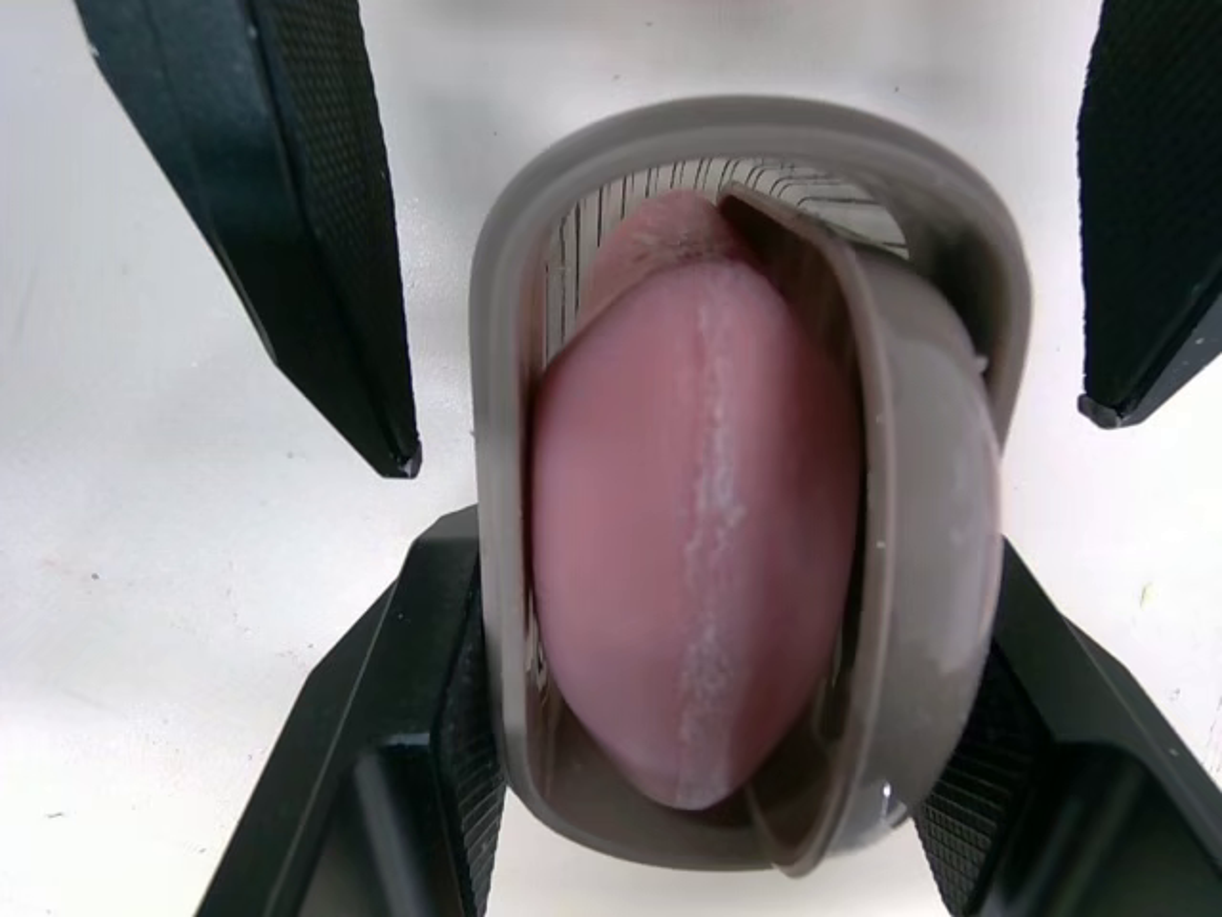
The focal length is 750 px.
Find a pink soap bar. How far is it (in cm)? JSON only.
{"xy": [697, 438], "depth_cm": 5.4}
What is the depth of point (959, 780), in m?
0.066
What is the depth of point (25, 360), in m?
0.122
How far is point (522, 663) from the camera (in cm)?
6.5
